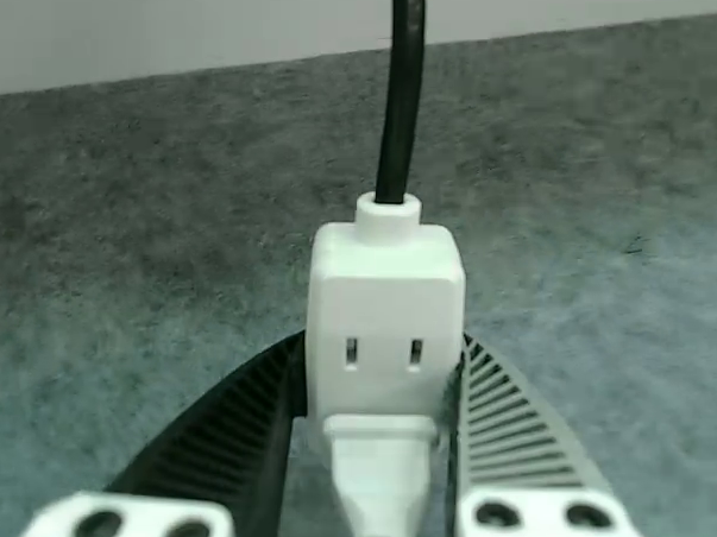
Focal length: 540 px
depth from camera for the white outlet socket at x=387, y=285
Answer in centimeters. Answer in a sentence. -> Measured from the camera, the white outlet socket at x=387, y=285 is 10.2 centimeters away.
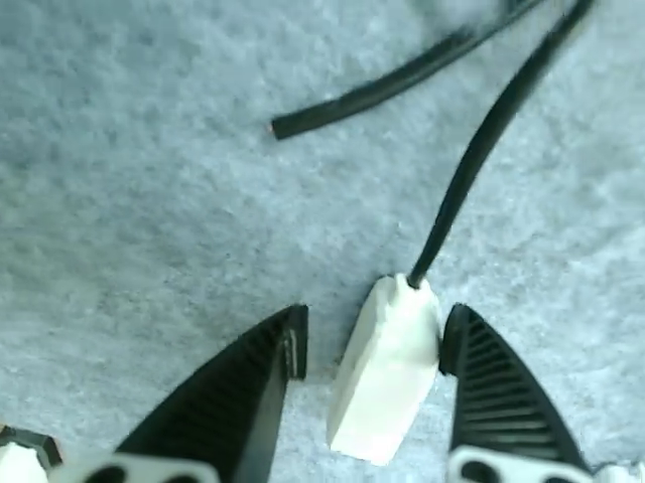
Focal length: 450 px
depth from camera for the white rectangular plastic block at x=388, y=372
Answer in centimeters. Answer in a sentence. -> Measured from the camera, the white rectangular plastic block at x=388, y=372 is 12.1 centimeters away.
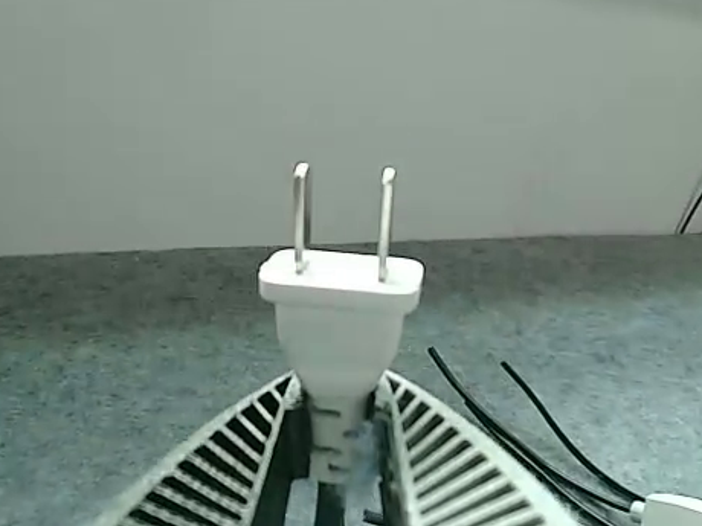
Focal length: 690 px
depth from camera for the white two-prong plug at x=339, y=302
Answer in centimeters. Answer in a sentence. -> Measured from the camera, the white two-prong plug at x=339, y=302 is 10.5 centimeters away.
